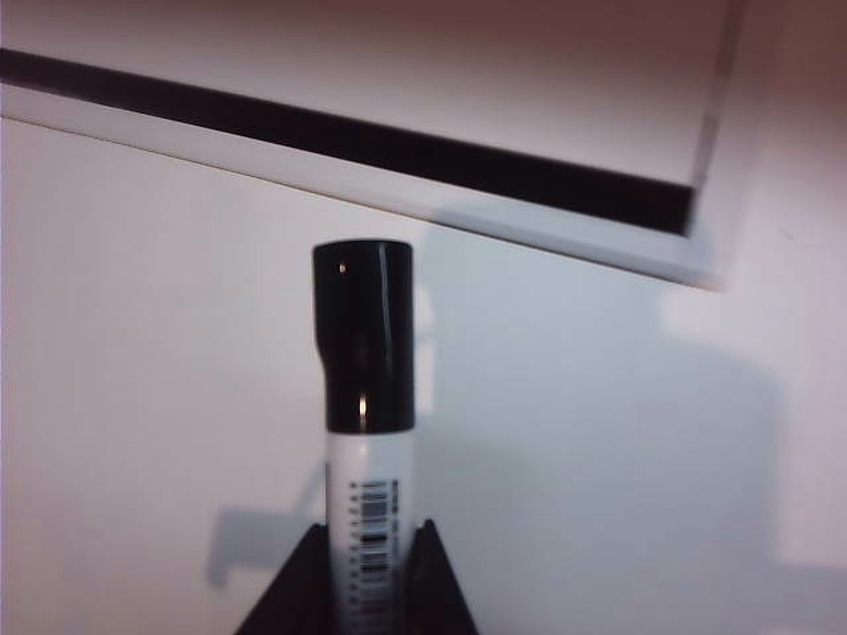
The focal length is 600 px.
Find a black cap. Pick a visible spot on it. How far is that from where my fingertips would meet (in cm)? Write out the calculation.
Where the fingertips would meet: pixel (374, 549), depth ≈ 9.6 cm
Black cap: pixel (363, 277), depth ≈ 9.6 cm
Ahead = object depth - fingertip depth = 9.6 - 9.6 = 0.0 cm
Right of the fingertips ≈ -0.2 cm
Down from the fingertips ≈ -4.3 cm
Distance = √(ahead² + right² + down²) = √(0.0² + (-0.2)² + (-4.3)²) = 4.3 cm
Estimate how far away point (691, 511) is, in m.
0.161
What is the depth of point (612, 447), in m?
0.169
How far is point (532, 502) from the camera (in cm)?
17.0
